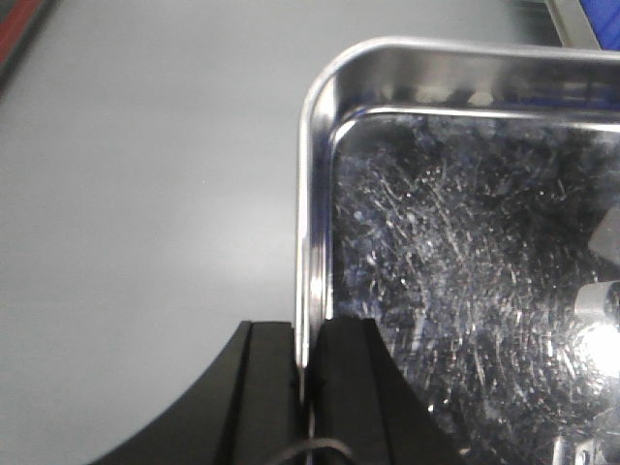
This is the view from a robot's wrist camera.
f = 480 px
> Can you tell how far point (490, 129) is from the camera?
around 15.9 centimetres
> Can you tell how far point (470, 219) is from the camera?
around 15.1 centimetres
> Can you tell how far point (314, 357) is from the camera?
around 10.2 centimetres
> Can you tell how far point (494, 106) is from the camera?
around 16.1 centimetres
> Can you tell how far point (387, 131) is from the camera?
around 15.6 centimetres
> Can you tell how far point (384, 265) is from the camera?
around 14.6 centimetres
